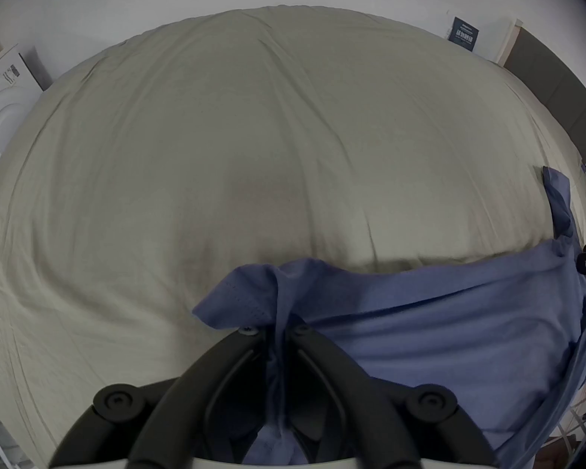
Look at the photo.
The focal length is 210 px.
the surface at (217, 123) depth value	14.9 cm
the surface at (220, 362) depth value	6.6 cm
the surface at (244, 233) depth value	11.8 cm
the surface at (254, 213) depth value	12.3 cm
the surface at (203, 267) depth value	11.1 cm
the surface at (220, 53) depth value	20.4 cm
